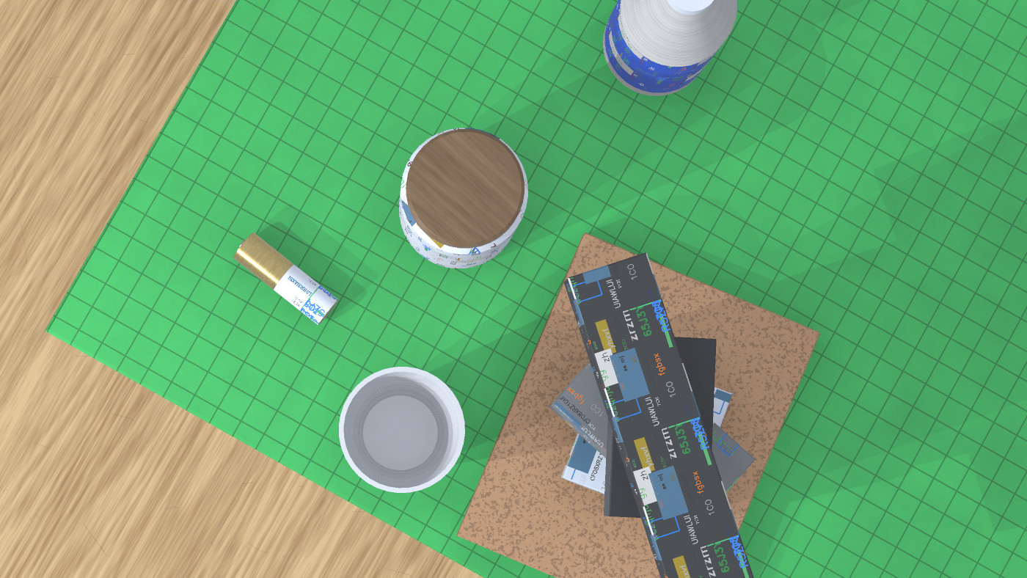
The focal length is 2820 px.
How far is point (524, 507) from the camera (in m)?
1.800
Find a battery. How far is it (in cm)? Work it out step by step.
Pixel: (285, 278)
Endpoints: (241, 243), (329, 313)
Apparent span = √((329 - 241)² + (313 - 243)²) = 112 px
True span ≈ 7.1 cm
Depth = focal length × true span / apparent span = 2820 × 7.1 / 112 = 178.8 cm
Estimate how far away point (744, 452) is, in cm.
173.5
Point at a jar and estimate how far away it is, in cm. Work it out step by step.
Pixel: (462, 197)
Endpoints: (400, 188), (525, 208)
Apparent span = √((525 - 400)² + (208 - 188)²) = 127 px
True span ≈ 7.6 cm
Depth = focal length × true span / apparent span = 2820 × 7.6 / 127 = 168.8 cm
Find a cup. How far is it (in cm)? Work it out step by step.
Pixel: (401, 429)
Endpoints: (339, 429), (464, 429)
Apparent span = 464 - 339 = 125 px
True span ≈ 7.7 cm
Depth = focal length × true span / apparent span = 2820 × 7.7 / 125 = 173.7 cm
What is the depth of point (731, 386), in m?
1.812
